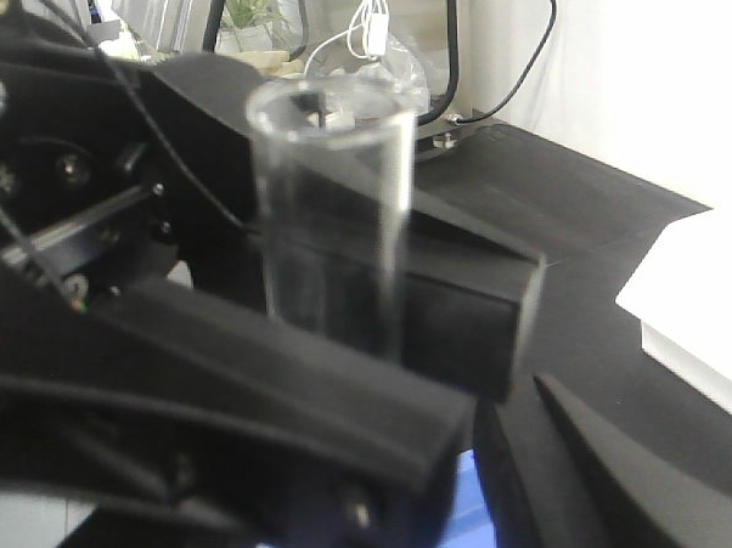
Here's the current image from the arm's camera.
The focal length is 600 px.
Prompt: depth from camera for the point at (x=489, y=317)
Use inches. Number only.
Response: 4.3

Prompt: What is the direct line distance between the point at (x=490, y=542) and the point at (x=50, y=11) (inches)? Number only.
Response: 15.2

Prompt: Q: distance between the point at (x=431, y=508) and the point at (x=241, y=198) (inches)? Number only.
Response: 3.4

Prompt: Let me know the depth of the point at (x=50, y=11). Use inches. Number only.
Response: 5.0

